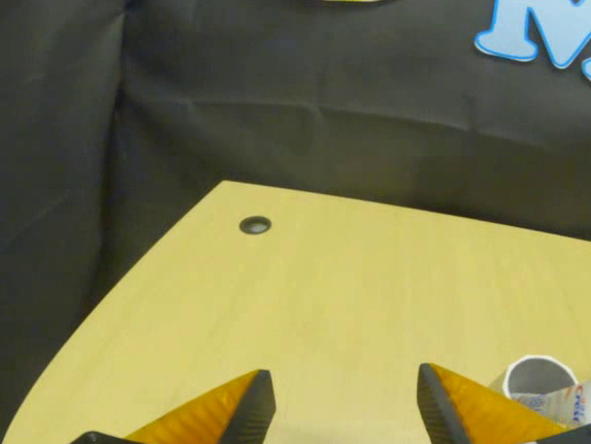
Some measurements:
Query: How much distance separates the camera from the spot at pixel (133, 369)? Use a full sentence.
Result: The camera sees the spot at pixel (133, 369) at a depth of 33.6 centimetres.
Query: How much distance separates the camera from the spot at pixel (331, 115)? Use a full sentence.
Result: The camera sees the spot at pixel (331, 115) at a depth of 68.2 centimetres.
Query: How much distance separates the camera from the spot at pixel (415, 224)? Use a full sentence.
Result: The camera sees the spot at pixel (415, 224) at a depth of 61.9 centimetres.
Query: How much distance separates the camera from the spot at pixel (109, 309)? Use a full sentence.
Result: The camera sees the spot at pixel (109, 309) at a depth of 42.0 centimetres.
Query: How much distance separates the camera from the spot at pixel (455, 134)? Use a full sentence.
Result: The camera sees the spot at pixel (455, 134) at a depth of 60.1 centimetres.
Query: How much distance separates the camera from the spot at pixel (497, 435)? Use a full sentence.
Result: The camera sees the spot at pixel (497, 435) at a depth of 7.0 centimetres.
